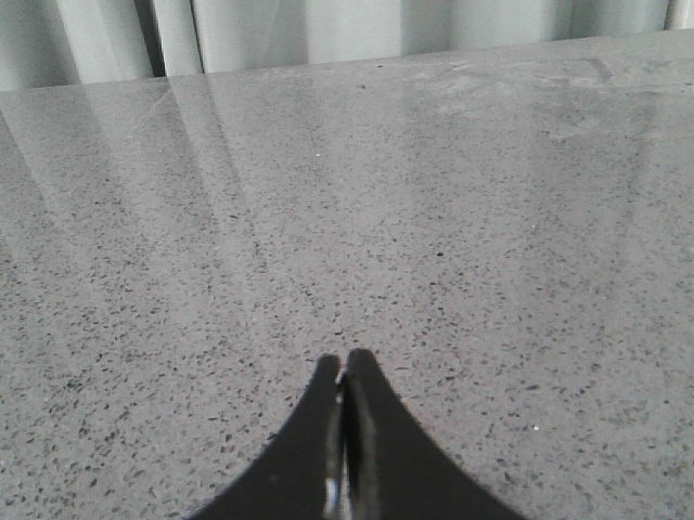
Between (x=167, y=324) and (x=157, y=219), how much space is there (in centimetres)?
10.5

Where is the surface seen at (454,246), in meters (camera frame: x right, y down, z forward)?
(0.056, -0.001, 0.269)

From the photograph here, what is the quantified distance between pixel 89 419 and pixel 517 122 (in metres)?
0.34

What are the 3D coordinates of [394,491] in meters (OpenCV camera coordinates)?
(0.006, 0.030, 0.067)

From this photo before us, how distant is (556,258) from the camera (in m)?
0.25

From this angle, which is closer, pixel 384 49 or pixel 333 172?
pixel 333 172

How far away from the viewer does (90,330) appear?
238mm

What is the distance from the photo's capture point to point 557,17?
602mm

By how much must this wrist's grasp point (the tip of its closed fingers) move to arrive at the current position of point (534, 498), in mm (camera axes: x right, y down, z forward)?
(52, 40, 38)

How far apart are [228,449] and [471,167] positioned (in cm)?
23.8

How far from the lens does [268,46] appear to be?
1.999 feet

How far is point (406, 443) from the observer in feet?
0.26

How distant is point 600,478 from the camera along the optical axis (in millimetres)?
158

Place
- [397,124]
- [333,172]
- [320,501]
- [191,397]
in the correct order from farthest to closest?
[397,124], [333,172], [191,397], [320,501]

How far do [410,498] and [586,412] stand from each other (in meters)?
0.14

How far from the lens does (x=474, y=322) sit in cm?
22.0

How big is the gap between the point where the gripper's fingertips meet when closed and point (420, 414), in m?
0.07

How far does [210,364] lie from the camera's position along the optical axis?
0.21m

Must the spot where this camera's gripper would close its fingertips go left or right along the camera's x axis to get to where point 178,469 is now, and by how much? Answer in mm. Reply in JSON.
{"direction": "left", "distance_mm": 56}

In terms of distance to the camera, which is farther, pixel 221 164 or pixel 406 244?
pixel 221 164

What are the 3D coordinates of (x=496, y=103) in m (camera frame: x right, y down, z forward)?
(0.126, -0.119, 0.444)

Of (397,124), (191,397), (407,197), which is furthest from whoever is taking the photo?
(397,124)

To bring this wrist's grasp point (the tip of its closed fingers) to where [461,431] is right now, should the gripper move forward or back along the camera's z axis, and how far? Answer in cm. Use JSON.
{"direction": "forward", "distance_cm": 5.9}

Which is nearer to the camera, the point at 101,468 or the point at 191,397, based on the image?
the point at 101,468

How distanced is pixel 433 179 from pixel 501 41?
0.36 m

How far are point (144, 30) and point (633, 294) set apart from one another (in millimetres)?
579

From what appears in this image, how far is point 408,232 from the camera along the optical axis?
285mm
